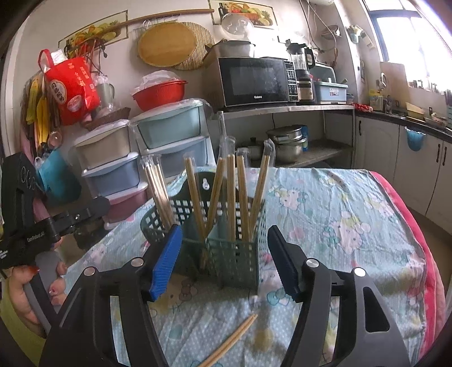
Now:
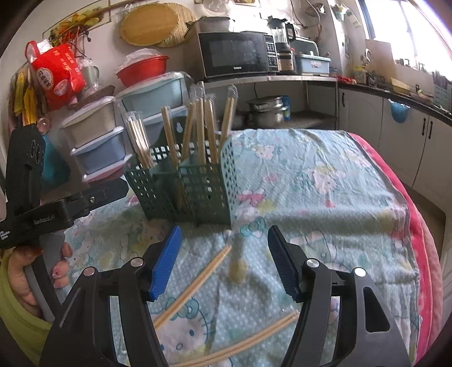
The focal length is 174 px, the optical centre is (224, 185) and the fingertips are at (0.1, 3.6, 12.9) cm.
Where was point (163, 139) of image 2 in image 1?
[186, 193]
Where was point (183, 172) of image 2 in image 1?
[212, 244]
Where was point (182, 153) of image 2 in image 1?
[209, 217]
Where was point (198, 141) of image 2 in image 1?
[227, 202]
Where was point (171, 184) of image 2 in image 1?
[196, 249]
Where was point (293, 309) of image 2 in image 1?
out of view
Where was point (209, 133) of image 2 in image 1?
[240, 195]
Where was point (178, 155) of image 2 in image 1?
[203, 213]
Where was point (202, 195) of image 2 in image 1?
[230, 259]
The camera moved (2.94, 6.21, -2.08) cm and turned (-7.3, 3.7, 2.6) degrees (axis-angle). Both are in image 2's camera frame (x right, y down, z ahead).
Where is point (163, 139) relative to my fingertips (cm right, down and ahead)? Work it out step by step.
In image 1: (186, 193)
Lens distortion: too large to triangulate
Depth by eye ≈ 28.5 cm
Right of the camera ≈ -10.7 cm
Down from the camera ≈ -8.1 cm
Offset = (right, down, depth) - fingertips = (-10.7, -8.1, 28.5) - (0.1, 3.6, 12.9) = (-10.8, -11.7, 15.6) cm
Is that point where the fingertips would close? no
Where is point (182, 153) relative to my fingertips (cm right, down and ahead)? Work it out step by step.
In image 1: (209, 217)
Lens distortion: small
Without the rotation = (209, 217) rotated by (7.3, -3.7, -2.6) degrees = (199, 196)
Shift in y = 196 - 153 = 43 px
Pixels from centre = 196 - 185 = 11 px
Depth = (focal length * move down - pixels from centre * move ahead) / shift = (174 * 6.21 - 11 * (-2.08)) / 43 = (1080.54 - (-22.88)) / 43 = 1103.42 / 43 = 25.7 cm
Right of the camera ≈ -6.3 cm
Down from the camera ≈ -4.8 cm
Offset = (right, down, depth) - fingertips = (-6.3, -4.8, 25.7) - (0.1, 3.6, 12.9) = (-6.4, -8.4, 12.8) cm
Is that point where the fingertips would close? no
